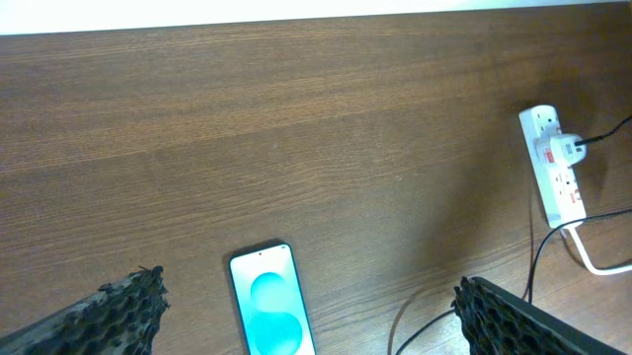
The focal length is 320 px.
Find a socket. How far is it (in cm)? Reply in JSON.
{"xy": [558, 186], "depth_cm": 52.4}
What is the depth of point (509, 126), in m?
0.541
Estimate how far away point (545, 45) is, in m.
0.599
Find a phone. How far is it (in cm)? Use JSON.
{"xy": [273, 312], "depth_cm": 37.3}
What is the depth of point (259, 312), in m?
0.369
